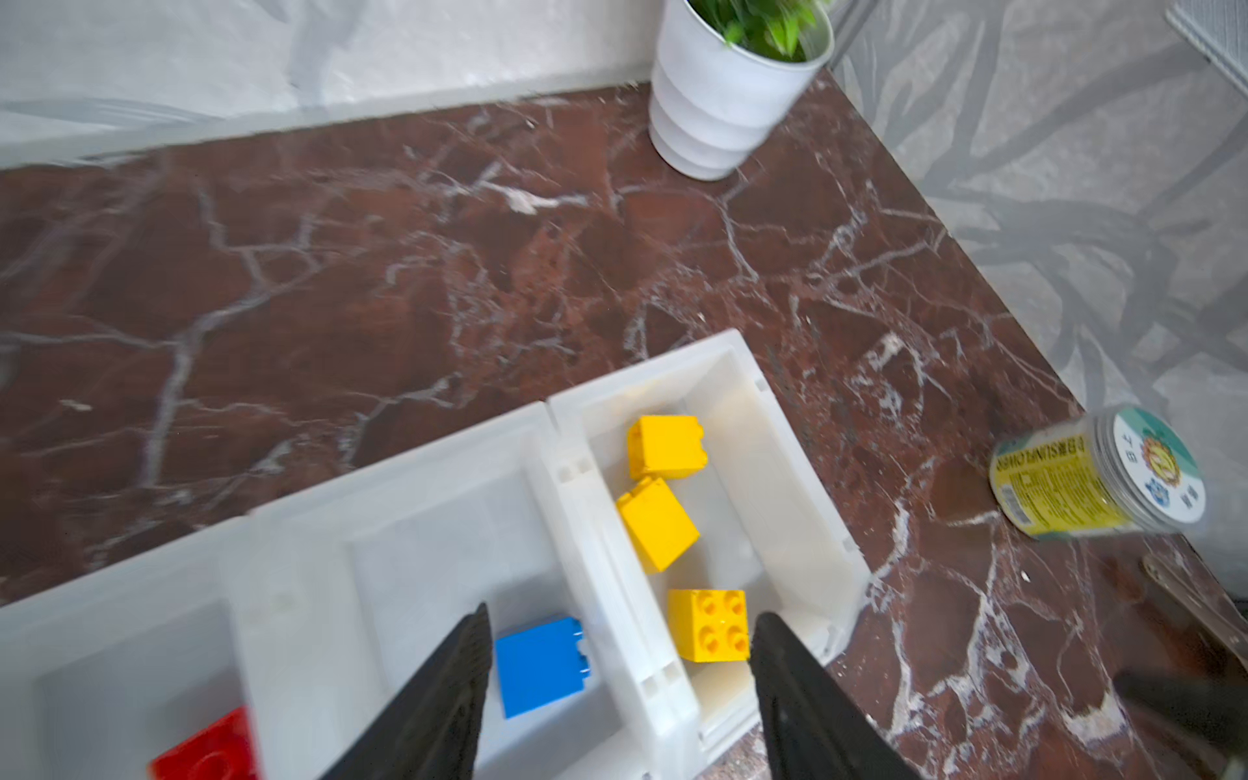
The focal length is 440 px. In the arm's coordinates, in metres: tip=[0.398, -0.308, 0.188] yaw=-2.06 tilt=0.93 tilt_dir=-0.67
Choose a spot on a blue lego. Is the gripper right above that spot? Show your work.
Blue lego: at (543, 667)
Spot straight below the gripper: (549, 623)
Gap right in the image ≈ -0.002 m
Gap up in the image ≈ -0.018 m
Image right, in the arm's axes = (cos(yaw), sin(yaw)) = (cos(-2.06), sin(-2.06)) = (-0.470, -0.883)
Image up, in the arm's axes = (-sin(yaw), cos(yaw)) = (0.883, -0.470)
Move = gap right · image right + gap up · image up = -0.002 · (-0.470, -0.883) + (-0.018) · (0.883, -0.470) = (-0.015, 0.010) m
Target = tip + move = (0.398, -0.308) + (-0.015, 0.010) = (0.383, -0.298) m
Length of the move = √((-0.015)² + 0.010²) = 0.018 m
Lined up (within 0.02 m)? 0.018 < 0.02, so yes
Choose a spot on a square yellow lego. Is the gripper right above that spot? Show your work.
Square yellow lego: at (660, 526)
Spot straight below the gripper: (549, 623)
Gap right in the image ≈ 0.060 m
Gap up in the image ≈ 0.045 m
Image right, in the arm's axes = (cos(yaw), sin(yaw)) = (cos(-2.06), sin(-2.06)) = (-0.470, -0.883)
Image up, in the arm's axes = (-sin(yaw), cos(yaw)) = (0.883, -0.470)
Move = gap right · image right + gap up · image up = 0.060 · (-0.470, -0.883) + 0.045 · (0.883, -0.470) = (0.012, -0.074) m
Target = tip + move = (0.398, -0.308) + (0.012, -0.074) = (0.410, -0.382) m
Length of the move = √(0.012² + (-0.074)²) = 0.075 m
Lined up (within 0.02 m)? 0.075 ≥ 0.02, so no
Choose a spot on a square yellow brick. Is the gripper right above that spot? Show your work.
Square yellow brick: at (665, 437)
Spot straight below the gripper: (549, 623)
Gap right in the image ≈ 0.064 m
Gap up in the image ≈ 0.095 m
Image right, in the arm's axes = (cos(yaw), sin(yaw)) = (cos(-2.06), sin(-2.06)) = (-0.470, -0.883)
Image up, in the arm's axes = (-sin(yaw), cos(yaw)) = (0.883, -0.470)
Move = gap right · image right + gap up · image up = 0.064 · (-0.470, -0.883) + 0.095 · (0.883, -0.470) = (0.054, -0.101) m
Target = tip + move = (0.398, -0.308) + (0.054, -0.101) = (0.452, -0.409) m
Length of the move = √(0.054² + (-0.101)²) = 0.115 m
Lined up (within 0.02 m)? 0.115 ≥ 0.02, so no
